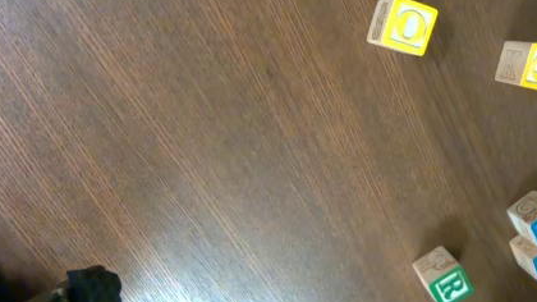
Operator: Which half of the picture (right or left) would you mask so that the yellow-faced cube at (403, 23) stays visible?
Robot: left
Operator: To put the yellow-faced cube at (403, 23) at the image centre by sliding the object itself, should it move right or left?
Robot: left
